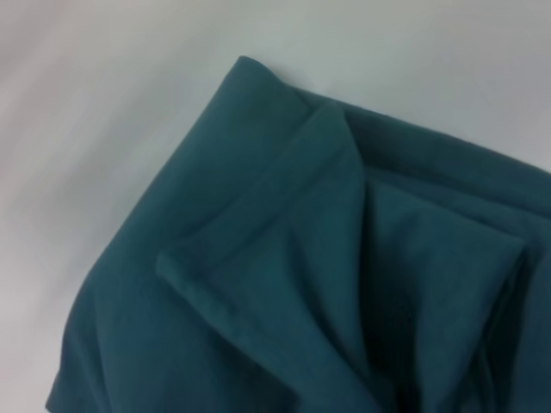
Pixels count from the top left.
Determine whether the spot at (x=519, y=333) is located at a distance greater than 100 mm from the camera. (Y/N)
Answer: Y
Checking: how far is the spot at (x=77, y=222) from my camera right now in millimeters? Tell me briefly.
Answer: Somewhere near 352 mm.
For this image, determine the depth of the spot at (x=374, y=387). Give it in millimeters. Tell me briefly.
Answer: 232 mm, roughly.
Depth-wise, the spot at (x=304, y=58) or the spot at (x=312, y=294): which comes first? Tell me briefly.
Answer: Closer: the spot at (x=312, y=294)
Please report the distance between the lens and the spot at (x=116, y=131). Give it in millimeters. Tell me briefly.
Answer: It's 370 mm away.
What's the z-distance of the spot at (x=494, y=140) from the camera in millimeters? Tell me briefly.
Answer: The depth is 264 mm.
